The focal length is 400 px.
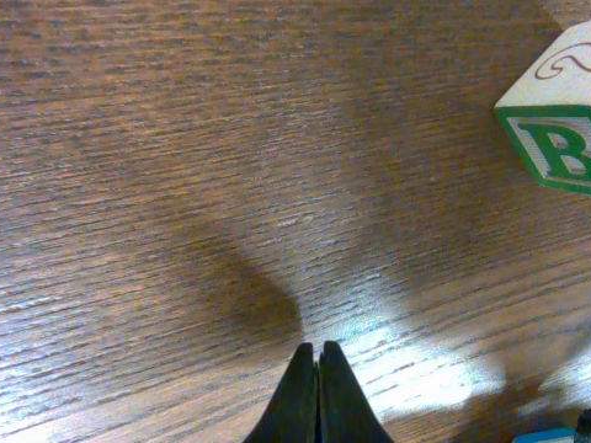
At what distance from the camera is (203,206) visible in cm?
9.1

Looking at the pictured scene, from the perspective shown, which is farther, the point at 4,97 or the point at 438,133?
the point at 438,133

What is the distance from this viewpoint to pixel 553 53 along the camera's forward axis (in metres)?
0.095

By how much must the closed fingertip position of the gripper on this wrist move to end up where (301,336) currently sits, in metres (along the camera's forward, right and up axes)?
(0.009, -0.004, 0.004)

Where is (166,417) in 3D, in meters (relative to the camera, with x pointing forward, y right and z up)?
(0.100, -0.031, -0.048)

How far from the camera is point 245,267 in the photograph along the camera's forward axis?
9.6cm

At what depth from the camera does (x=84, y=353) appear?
0.300 feet

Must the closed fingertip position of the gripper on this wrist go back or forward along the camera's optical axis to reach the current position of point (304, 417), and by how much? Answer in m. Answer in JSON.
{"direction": "back", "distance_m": 0.032}

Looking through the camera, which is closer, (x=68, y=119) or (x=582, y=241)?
(x=68, y=119)

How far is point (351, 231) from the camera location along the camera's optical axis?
0.101 metres

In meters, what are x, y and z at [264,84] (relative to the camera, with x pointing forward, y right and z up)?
(0.088, -0.007, 0.030)

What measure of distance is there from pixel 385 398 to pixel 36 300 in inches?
3.66

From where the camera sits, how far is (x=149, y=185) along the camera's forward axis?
0.087 meters

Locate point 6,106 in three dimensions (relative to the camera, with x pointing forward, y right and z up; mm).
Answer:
(78, -54, 22)

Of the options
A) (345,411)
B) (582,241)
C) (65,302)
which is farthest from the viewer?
(582,241)

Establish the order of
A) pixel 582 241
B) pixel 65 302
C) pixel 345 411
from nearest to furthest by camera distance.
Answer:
pixel 345 411 < pixel 65 302 < pixel 582 241

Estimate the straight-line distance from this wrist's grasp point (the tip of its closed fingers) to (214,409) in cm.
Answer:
3.0

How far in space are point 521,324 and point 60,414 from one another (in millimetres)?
130

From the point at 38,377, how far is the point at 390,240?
0.087 metres

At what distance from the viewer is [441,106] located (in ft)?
0.328

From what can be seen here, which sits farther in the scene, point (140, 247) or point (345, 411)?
point (140, 247)

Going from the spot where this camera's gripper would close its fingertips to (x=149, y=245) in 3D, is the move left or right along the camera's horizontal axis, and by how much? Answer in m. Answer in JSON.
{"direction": "left", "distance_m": 0.037}

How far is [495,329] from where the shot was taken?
4.77 inches

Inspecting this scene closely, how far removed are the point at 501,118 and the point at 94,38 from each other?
3.77 inches

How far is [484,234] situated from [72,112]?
0.106 metres

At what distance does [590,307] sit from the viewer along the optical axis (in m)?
0.130

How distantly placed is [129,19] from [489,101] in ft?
0.287
